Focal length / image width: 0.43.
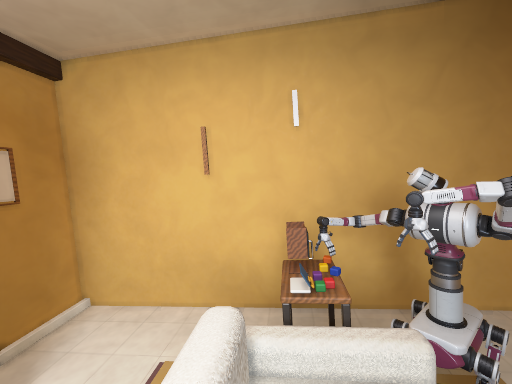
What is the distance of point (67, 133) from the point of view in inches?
110.01

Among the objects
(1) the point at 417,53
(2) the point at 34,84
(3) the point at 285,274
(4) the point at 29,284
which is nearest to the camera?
(3) the point at 285,274

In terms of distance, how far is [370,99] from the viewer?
2.310 meters

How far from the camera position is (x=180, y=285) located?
9.050 feet

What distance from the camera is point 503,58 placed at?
213.0 centimetres

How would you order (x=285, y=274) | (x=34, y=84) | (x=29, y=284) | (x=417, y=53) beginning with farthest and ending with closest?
(x=34, y=84) → (x=29, y=284) → (x=417, y=53) → (x=285, y=274)

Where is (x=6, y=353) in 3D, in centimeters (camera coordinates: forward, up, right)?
(207.1, -143.0, -221.0)

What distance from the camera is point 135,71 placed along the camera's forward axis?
102.95 inches

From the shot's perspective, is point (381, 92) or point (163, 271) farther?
point (163, 271)

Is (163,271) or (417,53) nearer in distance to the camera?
(417,53)

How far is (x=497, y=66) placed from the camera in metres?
2.142

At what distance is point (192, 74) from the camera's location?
2530 mm

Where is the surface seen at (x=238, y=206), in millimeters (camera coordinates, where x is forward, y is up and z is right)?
(2583, -160, -193)

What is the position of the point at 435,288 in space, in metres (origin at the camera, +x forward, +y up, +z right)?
(1.375, -0.568, 1.056)

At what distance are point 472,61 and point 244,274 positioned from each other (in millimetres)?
3059

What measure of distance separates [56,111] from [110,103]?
696mm

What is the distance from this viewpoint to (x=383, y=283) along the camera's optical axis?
244.0 cm

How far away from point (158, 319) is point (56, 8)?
119.34 inches

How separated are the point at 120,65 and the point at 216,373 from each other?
10.103 feet

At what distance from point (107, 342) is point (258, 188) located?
6.864 feet

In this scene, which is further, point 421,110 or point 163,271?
point 163,271

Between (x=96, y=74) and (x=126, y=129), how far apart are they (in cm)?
71.5

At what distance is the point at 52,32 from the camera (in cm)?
222.5
